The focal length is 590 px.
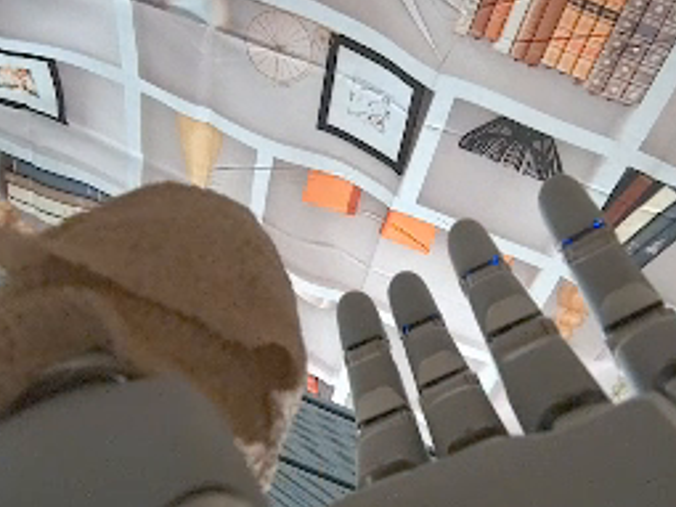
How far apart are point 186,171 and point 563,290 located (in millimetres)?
462

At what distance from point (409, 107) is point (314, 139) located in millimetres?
113

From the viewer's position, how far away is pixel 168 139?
2.318ft

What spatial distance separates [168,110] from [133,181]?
12.9 centimetres

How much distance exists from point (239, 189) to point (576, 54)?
0.389m

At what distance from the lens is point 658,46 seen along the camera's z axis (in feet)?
1.660

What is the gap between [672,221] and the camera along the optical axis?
0.582 m

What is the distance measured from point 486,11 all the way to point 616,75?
13.1 centimetres

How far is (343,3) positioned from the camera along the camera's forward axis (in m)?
0.570

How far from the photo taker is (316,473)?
1617 millimetres

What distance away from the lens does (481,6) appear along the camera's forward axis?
0.527 metres

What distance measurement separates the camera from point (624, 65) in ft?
1.710

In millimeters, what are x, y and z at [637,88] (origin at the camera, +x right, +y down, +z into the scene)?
(277, -138, 528)

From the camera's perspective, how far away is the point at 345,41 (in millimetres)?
591

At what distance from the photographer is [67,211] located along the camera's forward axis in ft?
2.716

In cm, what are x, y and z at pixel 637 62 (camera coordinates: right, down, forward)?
(27.0, -15.7, 51.7)

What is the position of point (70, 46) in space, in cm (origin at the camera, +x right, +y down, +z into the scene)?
(-27.6, -19.7, 65.9)
